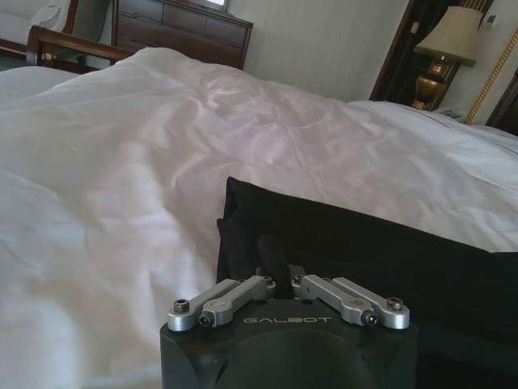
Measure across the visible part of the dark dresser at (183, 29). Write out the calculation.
True span ≈ 113.3 cm
Edge pixels: (113, 18), (249, 40)
Span in pixels = √((249 − 113)² + (40 − 18)²) = 138 px
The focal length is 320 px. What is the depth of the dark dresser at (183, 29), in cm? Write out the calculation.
Distance from the camera = focal length × true span ÷ span in pixels = 320 × 113.3 ÷ 138 = 262.7 cm
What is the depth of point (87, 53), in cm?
143.1
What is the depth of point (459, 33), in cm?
214.6
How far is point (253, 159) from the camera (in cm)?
56.3
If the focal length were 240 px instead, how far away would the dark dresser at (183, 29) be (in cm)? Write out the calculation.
Distance from the camera = focal length × true span ÷ span in pixels = 240 × 113.3 ÷ 138 = 197.0 cm
